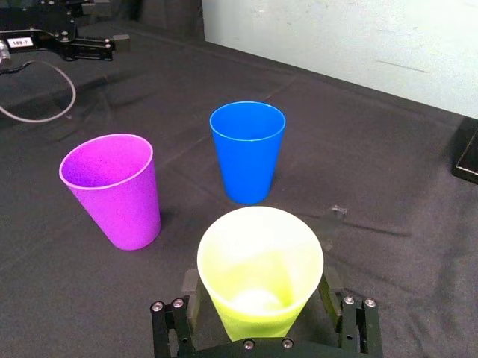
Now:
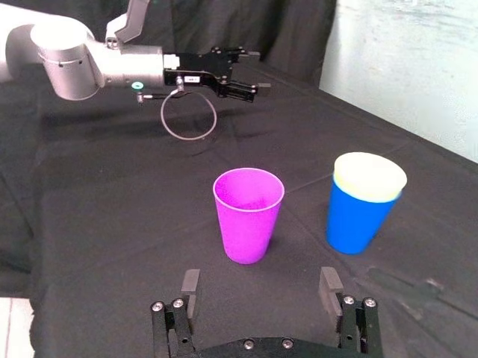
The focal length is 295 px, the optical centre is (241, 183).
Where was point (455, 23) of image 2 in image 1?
out of view
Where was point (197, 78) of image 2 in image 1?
[28, 40]
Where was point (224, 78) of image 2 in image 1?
[64, 35]
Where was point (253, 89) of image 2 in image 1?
[107, 43]
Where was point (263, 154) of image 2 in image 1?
[146, 120]
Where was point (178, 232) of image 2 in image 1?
[49, 236]
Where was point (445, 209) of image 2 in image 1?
[338, 134]
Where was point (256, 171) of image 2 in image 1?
[118, 138]
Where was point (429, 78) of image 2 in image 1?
[306, 12]
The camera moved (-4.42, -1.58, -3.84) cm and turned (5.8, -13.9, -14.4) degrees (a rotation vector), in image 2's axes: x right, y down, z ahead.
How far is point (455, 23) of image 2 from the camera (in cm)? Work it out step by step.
Same point in image 1: out of view, so can't triangulate
Estimated depth ≈ 66.6 cm
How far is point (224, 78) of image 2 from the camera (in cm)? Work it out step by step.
Same point in image 1: (64, 35)
Lens distortion: small
Corrected for the turn = (64, 35) rotated by (-5.8, 13.9, 14.4) degrees = (187, 56)
Shift in x = 187 − 224 = -37 px
Pixels from centre = 187 − 241 = -54 px
Depth = (focal length × move right − pixels from centre × move ahead) / shift = (295 × (-4.42) − (-54) × (-3.84)) / (-37) = (-1303.9 − 207.36) / (-37) = -1511.26 / (-37) = 40.8 cm
